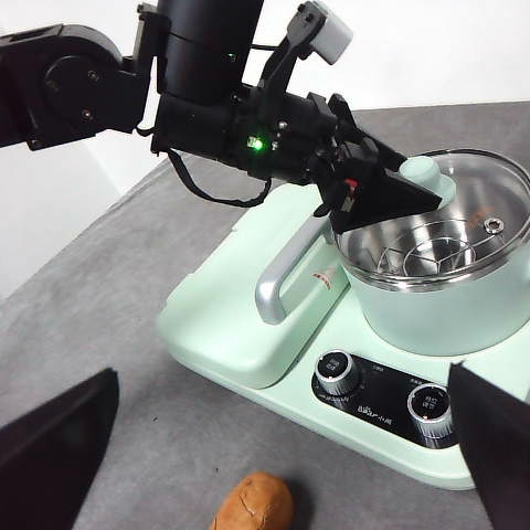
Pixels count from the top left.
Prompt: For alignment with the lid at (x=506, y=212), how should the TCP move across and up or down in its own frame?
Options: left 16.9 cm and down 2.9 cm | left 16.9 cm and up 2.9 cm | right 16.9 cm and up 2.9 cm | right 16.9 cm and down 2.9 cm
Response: right 16.9 cm and down 2.9 cm

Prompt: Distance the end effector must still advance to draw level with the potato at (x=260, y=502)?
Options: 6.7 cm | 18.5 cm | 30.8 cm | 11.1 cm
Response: 18.5 cm

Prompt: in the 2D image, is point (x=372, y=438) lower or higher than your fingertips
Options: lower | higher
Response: lower

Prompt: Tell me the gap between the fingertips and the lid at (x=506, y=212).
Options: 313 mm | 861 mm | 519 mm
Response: 313 mm

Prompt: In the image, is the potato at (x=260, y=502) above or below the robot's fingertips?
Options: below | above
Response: below

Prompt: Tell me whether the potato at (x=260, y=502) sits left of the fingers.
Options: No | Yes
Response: Yes

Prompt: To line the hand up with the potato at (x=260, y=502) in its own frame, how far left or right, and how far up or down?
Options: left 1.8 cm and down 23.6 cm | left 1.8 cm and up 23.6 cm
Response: left 1.8 cm and down 23.6 cm

